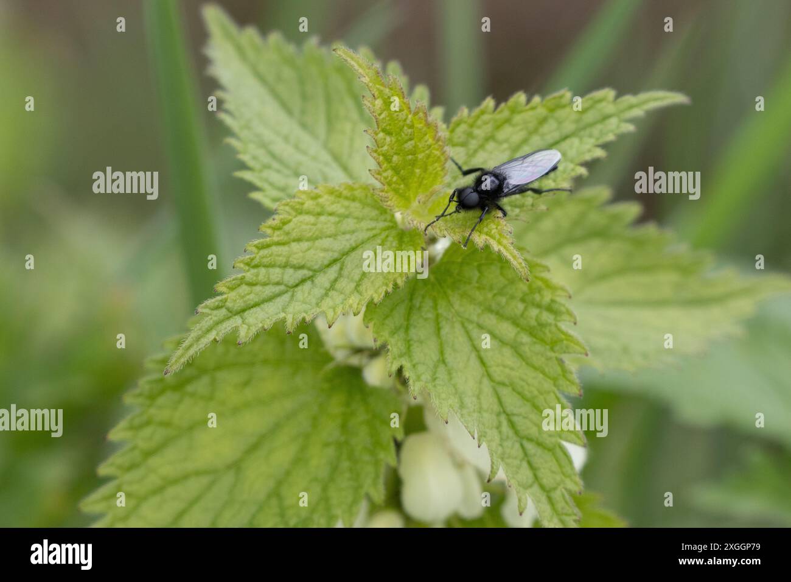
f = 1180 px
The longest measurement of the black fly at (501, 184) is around 11mm.
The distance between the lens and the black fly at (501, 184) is 81mm.
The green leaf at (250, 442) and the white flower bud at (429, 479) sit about 13mm from each other.
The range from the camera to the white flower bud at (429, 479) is 83mm.
